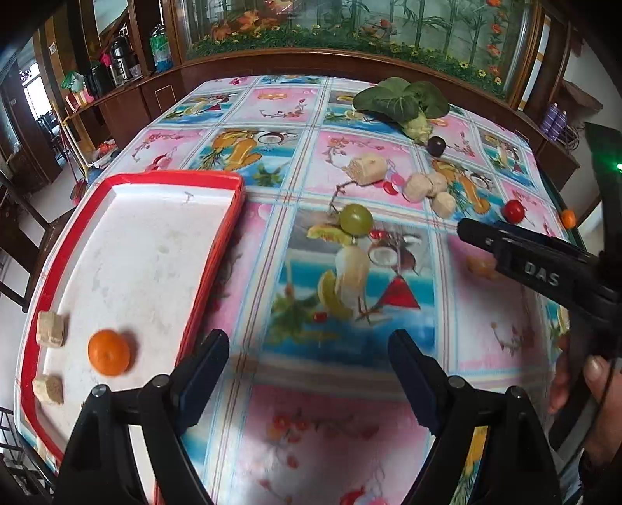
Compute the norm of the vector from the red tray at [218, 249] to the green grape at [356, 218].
Somewhere around 10.4 centimetres.
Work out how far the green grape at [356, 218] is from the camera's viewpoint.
Roughly 17.9 centimetres from the viewpoint.
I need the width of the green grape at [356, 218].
Around 2.8 centimetres, I'd say.
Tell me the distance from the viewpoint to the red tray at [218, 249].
15.0 centimetres from the camera.
